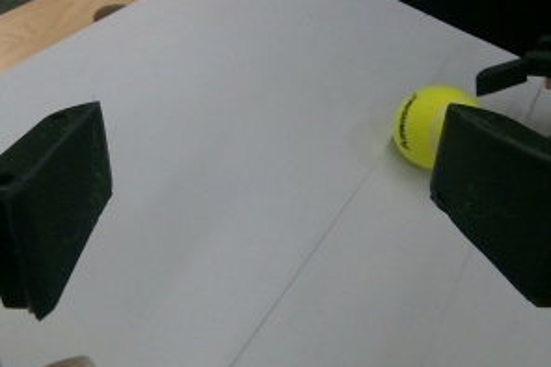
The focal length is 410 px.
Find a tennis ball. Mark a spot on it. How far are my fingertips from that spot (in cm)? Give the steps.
Where the fingertips would meet: pixel (263, 142), depth ~ 10.8 cm
Tennis ball: pixel (419, 116), depth ~ 30.4 cm
Ahead = object depth - fingertip depth = 30.4 - 10.8 = 19.6 cm
Right of the fingertips ~ 12.7 cm
Down from the fingertips ~ -2.9 cm
Straight-line distance = sqrt(ahead**2 + right**2 + down**2) = sqrt(19.6**2 + 12.7**2 + (-2.9)**2) = 23.5 cm
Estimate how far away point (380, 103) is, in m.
0.384
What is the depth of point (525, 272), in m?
0.073
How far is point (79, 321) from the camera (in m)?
0.236
